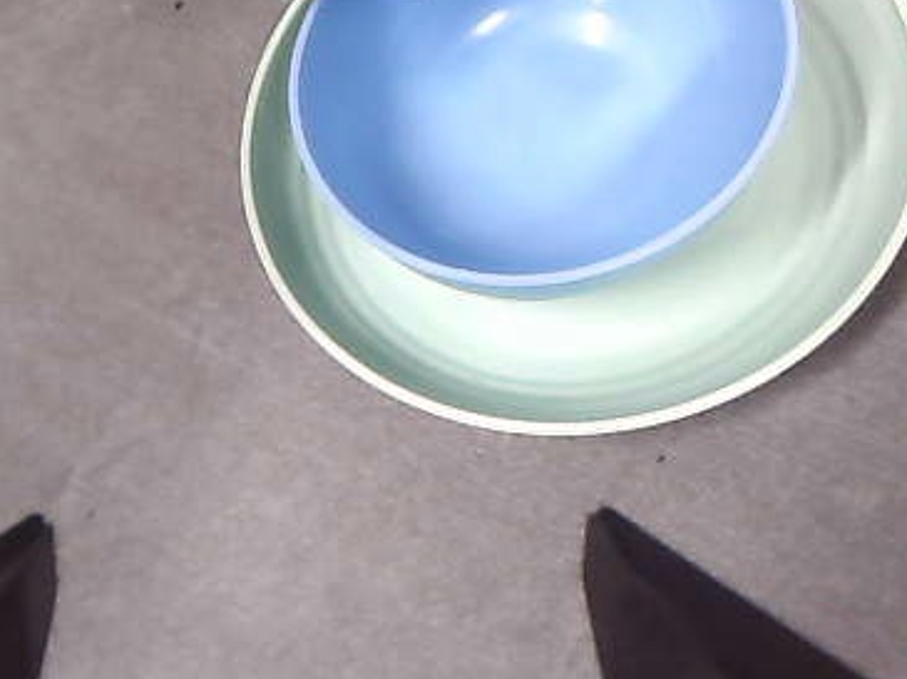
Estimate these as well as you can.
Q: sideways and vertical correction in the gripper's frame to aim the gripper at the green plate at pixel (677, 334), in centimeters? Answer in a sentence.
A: The sideways and vertical offset from the gripper's axis to the green plate at pixel (677, 334) is 10.3 cm to the right and 5.9 cm down.
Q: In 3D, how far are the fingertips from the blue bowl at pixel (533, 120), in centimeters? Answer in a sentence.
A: The blue bowl sits 26.2 cm from the gripper's fingertips.
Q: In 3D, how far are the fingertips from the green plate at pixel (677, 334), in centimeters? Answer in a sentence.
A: The green plate sits 22.4 cm from the gripper's fingertips.
